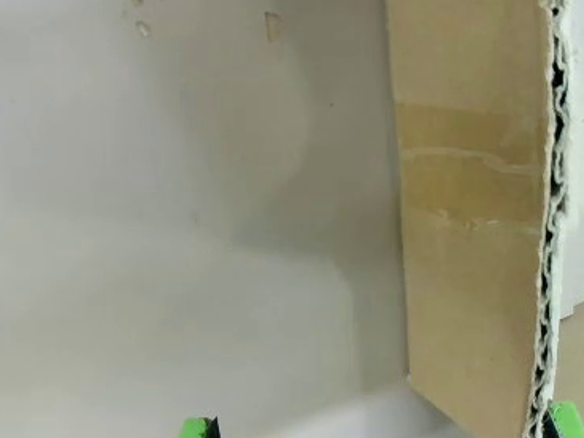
dist the surface at (162, 238) to the surface at (446, 318), in cm? Number only. -> 12.5
Camera distance of the surface at (330, 78), in cm? Number only. -> 24.8
From where this photo was taken, how far away is the surface at (3, 226), in cm? Number only. -> 20.6
Checking: how far is the surface at (24, 337) from the surface at (3, 226), in cm? Number only. -> 4.7
